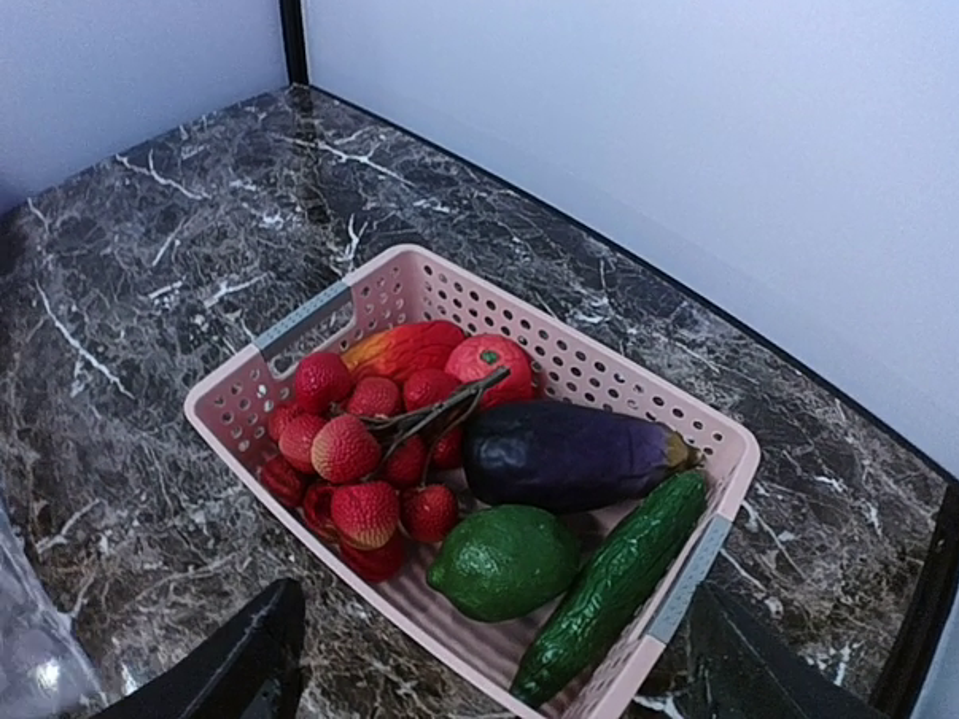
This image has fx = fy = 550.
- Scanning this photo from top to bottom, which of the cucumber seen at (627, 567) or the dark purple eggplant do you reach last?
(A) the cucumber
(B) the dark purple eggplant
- A
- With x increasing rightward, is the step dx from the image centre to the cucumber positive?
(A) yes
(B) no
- A
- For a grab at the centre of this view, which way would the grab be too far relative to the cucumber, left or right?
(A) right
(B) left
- B
